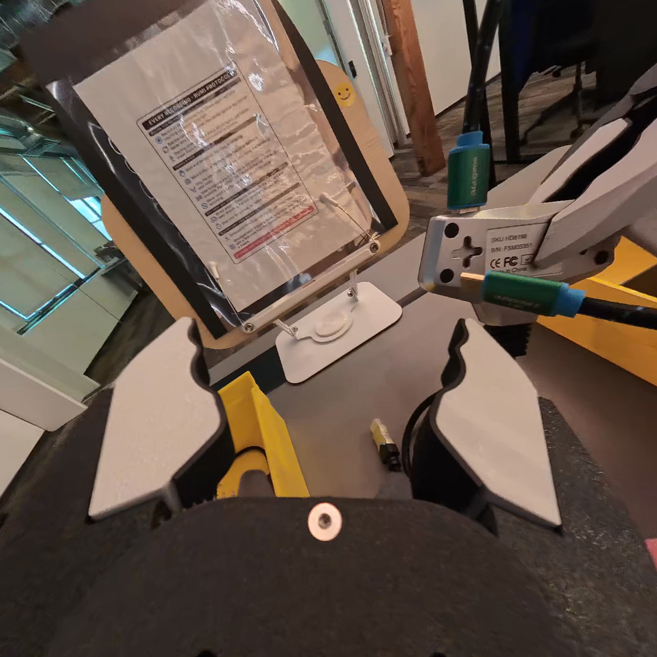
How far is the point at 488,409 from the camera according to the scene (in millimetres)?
77

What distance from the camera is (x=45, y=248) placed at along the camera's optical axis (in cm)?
410.5

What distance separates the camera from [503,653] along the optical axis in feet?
0.12

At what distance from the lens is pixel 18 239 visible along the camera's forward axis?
377.1 centimetres

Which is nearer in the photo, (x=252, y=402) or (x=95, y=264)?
(x=252, y=402)

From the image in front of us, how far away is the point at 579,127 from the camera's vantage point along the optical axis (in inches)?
78.17

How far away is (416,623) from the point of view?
39mm

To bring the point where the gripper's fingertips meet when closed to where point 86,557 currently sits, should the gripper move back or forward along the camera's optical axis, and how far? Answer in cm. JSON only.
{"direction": "back", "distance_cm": 9.6}

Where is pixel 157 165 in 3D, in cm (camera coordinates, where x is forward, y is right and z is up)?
(31.3, -19.5, 18.5)

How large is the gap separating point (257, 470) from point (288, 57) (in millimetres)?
474

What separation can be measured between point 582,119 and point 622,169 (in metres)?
2.95

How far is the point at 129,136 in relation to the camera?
30.2 cm

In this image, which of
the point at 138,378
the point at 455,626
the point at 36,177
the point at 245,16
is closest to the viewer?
the point at 455,626

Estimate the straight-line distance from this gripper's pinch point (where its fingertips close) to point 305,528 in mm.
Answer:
105

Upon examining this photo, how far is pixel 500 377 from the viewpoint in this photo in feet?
0.28

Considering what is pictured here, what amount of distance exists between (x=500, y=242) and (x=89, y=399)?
3.79 metres

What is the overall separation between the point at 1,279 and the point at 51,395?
6.305ft

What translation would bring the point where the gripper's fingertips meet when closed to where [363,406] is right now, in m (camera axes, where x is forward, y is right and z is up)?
(0.217, 0.047, -0.111)

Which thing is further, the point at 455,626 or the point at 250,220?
the point at 250,220

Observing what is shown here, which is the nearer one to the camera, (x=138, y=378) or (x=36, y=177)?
(x=138, y=378)

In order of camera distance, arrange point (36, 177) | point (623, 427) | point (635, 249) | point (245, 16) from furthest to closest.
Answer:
point (36, 177) > point (635, 249) > point (245, 16) > point (623, 427)

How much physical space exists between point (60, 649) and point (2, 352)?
376.3 cm

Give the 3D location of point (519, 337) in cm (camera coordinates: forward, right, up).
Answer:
(15.7, 10.9, -0.5)

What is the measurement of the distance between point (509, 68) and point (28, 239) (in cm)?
586.5

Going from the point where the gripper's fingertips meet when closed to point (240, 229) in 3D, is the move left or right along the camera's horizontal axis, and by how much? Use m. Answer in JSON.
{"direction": "left", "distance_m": 0.108}

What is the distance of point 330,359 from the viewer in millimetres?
448

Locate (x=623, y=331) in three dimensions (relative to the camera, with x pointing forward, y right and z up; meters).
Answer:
(0.231, 0.247, -0.002)
